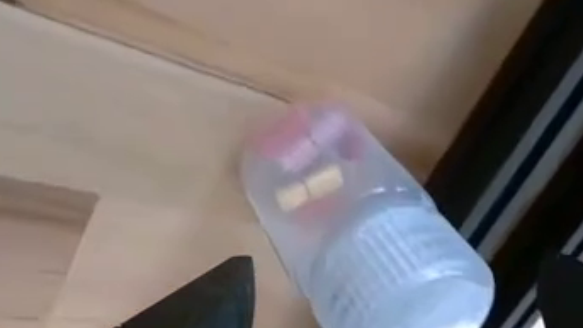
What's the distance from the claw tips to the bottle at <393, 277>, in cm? 0.9cm, roughly.
